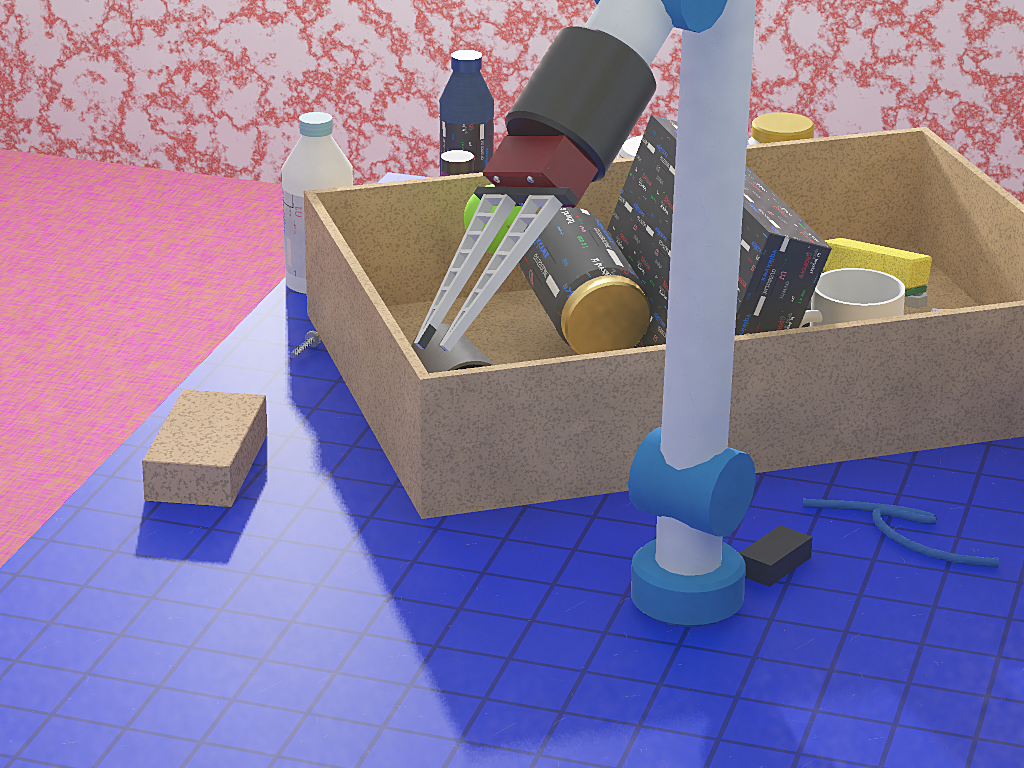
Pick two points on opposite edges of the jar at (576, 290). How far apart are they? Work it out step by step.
Actual span: about 8.0 cm
Opposite edges: (546, 311), (625, 259)
Apparent span = sqrt((625 - 546)^2 + (311 - 259)^2) = 95 px
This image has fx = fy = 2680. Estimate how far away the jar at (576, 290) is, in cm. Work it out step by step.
Depth = focal length * actual span / apparent span = 2680 * 8.0 / 95 = 225.7 cm
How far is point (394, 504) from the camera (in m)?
2.099
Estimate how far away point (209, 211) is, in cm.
500.3
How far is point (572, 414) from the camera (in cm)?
207.8
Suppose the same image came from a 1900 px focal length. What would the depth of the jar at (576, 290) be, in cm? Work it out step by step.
Depth = focal length * actual span / apparent span = 1900 * 8.0 / 95 = 160.0 cm
